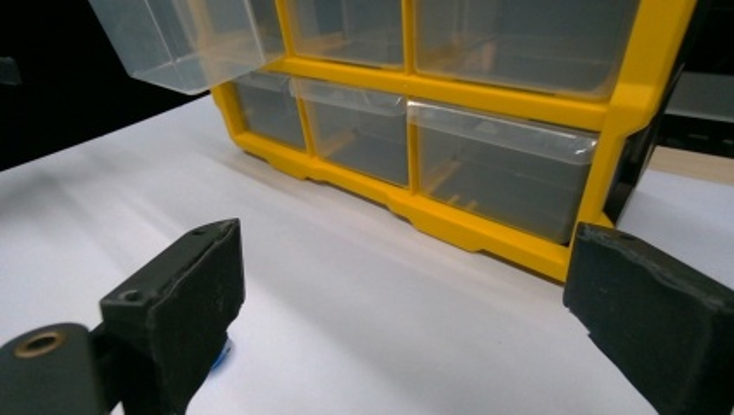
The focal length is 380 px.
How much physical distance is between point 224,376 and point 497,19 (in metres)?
0.25

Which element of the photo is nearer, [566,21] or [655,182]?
[566,21]

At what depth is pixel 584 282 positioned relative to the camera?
0.09m

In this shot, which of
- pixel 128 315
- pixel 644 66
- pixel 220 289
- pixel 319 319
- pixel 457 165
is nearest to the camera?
pixel 128 315

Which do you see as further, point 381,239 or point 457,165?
point 381,239

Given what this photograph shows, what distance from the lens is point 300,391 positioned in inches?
8.15

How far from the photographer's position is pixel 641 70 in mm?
163

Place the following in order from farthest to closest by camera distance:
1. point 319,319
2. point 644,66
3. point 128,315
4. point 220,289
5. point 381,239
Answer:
1. point 381,239
2. point 319,319
3. point 644,66
4. point 220,289
5. point 128,315

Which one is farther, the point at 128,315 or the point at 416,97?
the point at 416,97

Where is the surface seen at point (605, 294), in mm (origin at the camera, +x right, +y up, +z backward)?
(51, -19, -80)

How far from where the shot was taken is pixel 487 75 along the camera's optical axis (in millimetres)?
217

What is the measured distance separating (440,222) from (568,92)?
0.12m

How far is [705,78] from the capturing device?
4.371 feet

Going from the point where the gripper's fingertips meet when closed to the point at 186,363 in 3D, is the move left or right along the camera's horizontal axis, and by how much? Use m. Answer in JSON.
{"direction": "left", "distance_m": 0.042}

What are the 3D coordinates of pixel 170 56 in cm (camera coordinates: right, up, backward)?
(-13.6, 10.5, -25.9)

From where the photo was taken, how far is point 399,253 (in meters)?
0.28

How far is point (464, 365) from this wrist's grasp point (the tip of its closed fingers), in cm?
13.3

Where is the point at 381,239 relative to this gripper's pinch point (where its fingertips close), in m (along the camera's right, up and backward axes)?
(0.003, -0.019, -0.187)

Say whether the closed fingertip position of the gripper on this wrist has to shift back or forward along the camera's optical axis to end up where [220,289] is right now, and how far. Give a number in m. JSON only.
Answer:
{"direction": "back", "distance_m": 0.031}

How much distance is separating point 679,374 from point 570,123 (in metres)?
0.16

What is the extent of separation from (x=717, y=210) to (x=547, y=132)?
0.634 feet

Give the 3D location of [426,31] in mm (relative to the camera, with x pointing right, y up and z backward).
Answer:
(37, 107, -229)

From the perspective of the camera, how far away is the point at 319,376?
0.698 ft

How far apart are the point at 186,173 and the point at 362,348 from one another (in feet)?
1.02

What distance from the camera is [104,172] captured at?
0.45 metres

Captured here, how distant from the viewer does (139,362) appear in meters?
0.06

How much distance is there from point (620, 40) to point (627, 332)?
5.98 inches
